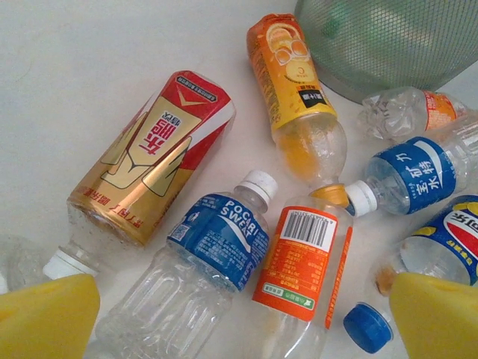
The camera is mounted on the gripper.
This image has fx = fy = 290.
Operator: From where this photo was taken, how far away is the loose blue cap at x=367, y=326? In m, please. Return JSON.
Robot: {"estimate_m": 0.209}
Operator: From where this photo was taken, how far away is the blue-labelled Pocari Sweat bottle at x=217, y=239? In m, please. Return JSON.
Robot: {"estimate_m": 0.195}
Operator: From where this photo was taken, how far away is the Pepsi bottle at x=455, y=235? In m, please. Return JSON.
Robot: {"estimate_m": 0.235}
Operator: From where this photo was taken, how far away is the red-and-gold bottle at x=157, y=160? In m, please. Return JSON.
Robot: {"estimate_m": 0.207}
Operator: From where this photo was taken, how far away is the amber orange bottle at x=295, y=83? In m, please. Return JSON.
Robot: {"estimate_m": 0.267}
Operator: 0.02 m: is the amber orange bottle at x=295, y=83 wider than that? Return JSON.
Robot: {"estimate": true}
